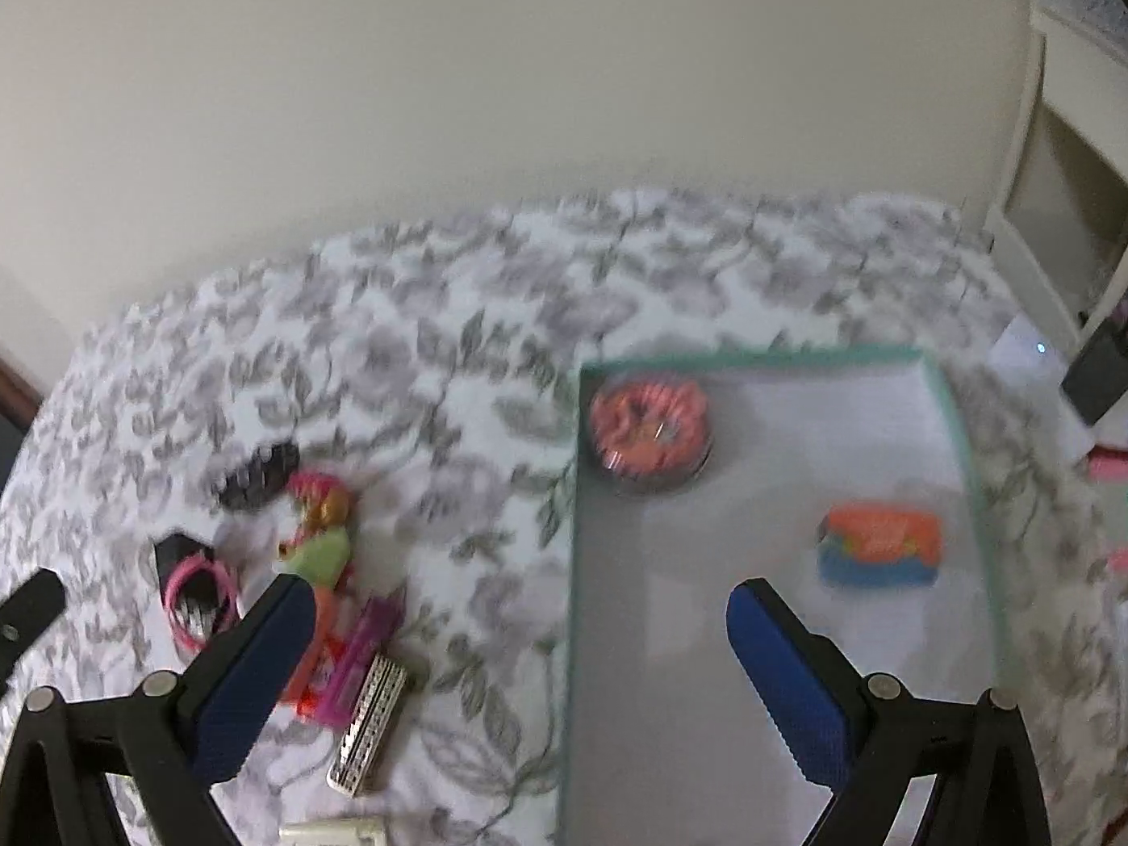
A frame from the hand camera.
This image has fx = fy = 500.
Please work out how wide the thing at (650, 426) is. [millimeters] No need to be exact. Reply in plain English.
62 millimeters

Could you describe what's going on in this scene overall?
A gripper reaches over a surface covered in patterned fabric, against a plain pale wall. On the left is a cluster of small colourful objects, and on the right is a pale tray with a teal rim. The tray holds a round pinkish item and an orange-and-blue item.

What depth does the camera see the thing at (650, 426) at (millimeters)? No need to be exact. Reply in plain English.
Around 250 millimeters.

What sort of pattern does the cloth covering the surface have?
Grey flowers and leaves

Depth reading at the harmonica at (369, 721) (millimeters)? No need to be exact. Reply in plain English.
Roughly 214 millimeters.

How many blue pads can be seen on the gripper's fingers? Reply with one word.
Two

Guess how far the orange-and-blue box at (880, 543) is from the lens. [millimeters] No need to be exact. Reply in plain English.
Estimated at 190 millimeters.

